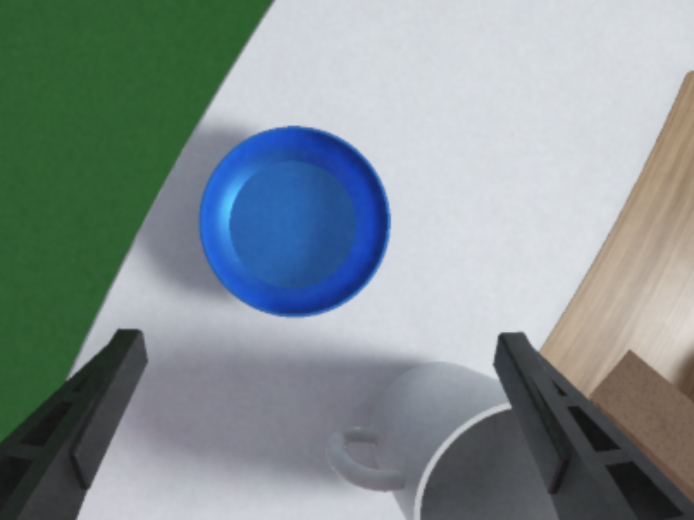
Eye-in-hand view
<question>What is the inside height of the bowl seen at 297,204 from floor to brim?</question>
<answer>Approx. 2.8 cm.</answer>
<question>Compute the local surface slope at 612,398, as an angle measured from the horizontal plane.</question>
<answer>Approx. 42 deg.</answer>
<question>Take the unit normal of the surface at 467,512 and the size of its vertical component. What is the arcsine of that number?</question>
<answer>Approx. 2 deg.</answer>
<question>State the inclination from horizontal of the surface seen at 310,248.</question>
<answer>Approx. 0 deg.</answer>
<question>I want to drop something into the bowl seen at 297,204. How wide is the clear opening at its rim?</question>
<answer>Approx. 10.2 cm.</answer>
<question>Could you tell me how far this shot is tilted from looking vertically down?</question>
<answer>Approx. 8 deg.</answer>
